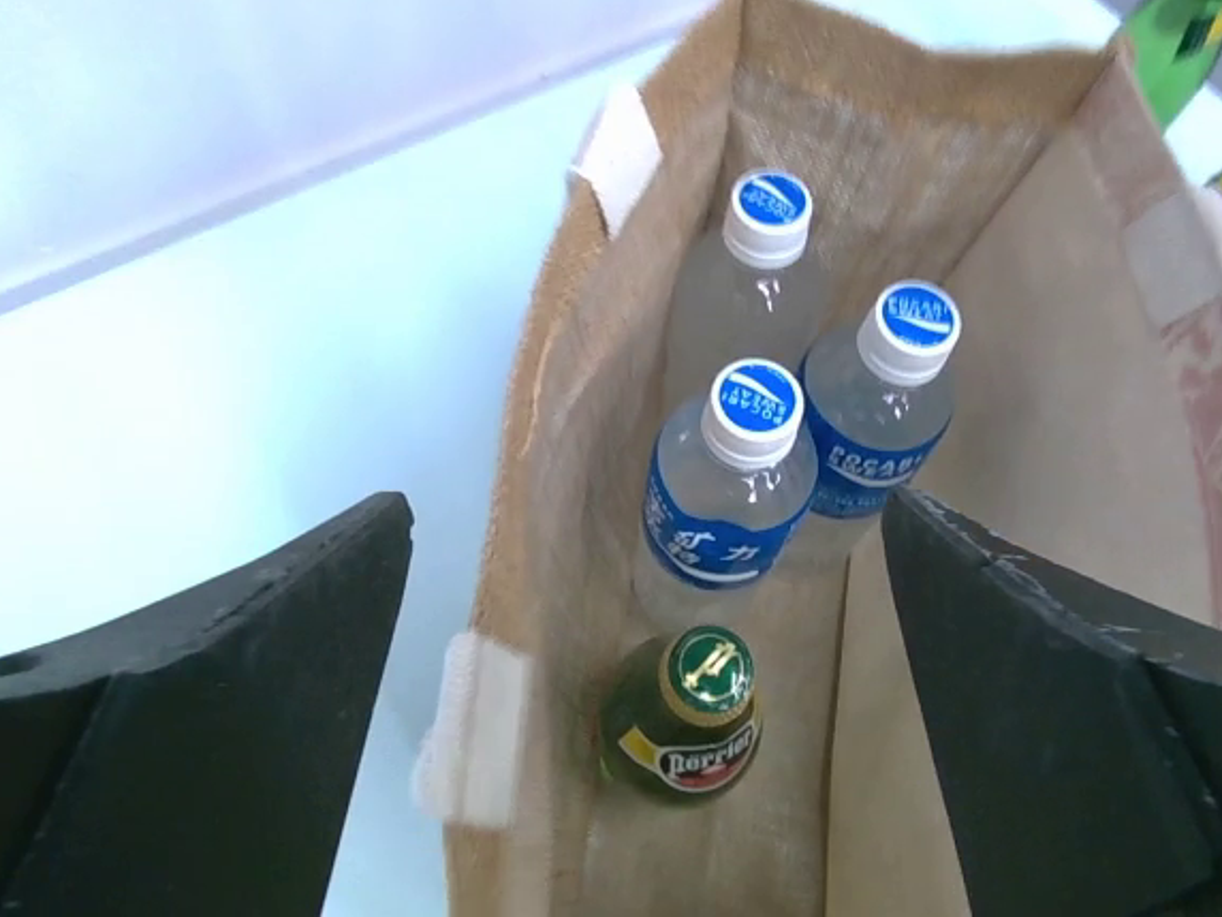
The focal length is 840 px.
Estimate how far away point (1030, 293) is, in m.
0.323
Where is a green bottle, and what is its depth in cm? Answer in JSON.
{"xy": [1182, 24], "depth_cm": 51.1}
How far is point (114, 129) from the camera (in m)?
0.477
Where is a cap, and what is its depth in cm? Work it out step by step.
Position in the image: (911, 330)
Endpoints: (882, 376), (939, 286)
Apparent size = √((939 − 882)² + (376 − 286)²) = 107 px
Actual size ≈ 3.6 cm
Distance = focal length × actual size ÷ apparent size = 840 × 3.6 ÷ 107 = 28.3 cm
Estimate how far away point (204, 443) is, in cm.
46.9
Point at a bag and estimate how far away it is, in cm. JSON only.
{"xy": [1015, 180], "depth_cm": 32.1}
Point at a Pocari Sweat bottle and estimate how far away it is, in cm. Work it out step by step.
Position in the image: (735, 467)
Endpoints: (647, 481), (807, 510)
Apparent size = √((807 − 647)² + (510 − 481)²) = 163 px
Actual size ≈ 5.8 cm
Distance = focal length × actual size ÷ apparent size = 840 × 5.8 ÷ 163 = 29.9 cm
